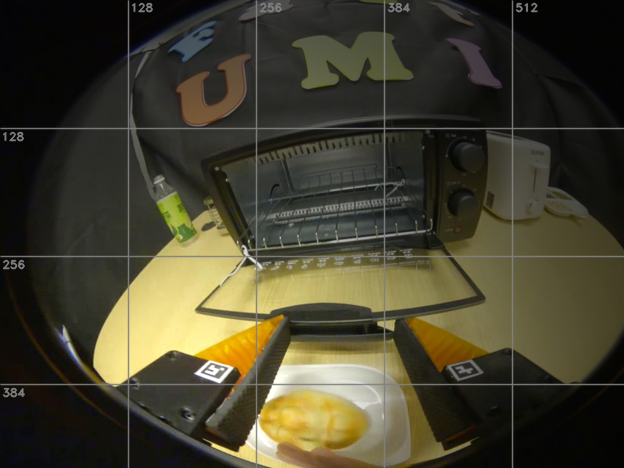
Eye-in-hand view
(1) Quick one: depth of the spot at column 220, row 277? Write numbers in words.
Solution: thirty-one centimetres
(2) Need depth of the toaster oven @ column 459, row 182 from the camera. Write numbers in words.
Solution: eighteen centimetres
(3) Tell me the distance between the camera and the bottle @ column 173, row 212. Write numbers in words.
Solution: forty-one centimetres
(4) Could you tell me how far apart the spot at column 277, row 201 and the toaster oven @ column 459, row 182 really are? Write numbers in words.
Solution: thirty-two centimetres
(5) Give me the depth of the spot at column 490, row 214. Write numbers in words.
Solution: twenty-eight centimetres
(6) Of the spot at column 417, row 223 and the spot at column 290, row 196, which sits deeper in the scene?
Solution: the spot at column 290, row 196
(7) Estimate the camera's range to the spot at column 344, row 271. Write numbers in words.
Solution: twenty-six centimetres
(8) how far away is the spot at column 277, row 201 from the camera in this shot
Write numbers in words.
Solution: forty centimetres
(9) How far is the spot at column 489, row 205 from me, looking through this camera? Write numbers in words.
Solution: twenty-seven centimetres
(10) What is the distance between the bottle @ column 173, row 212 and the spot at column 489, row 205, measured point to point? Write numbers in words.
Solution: sixty-five centimetres
